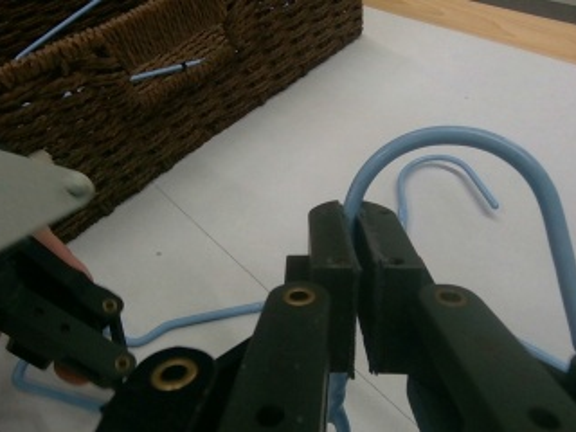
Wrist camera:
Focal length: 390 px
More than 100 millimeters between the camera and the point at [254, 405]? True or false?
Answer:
False
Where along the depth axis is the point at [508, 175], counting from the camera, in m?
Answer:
0.247 meters
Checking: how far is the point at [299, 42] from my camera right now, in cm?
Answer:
33.0 centimeters
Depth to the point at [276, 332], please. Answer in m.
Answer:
0.062 meters
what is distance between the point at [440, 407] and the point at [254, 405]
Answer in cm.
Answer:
3.2 centimeters
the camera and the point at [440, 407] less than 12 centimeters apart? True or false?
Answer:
True
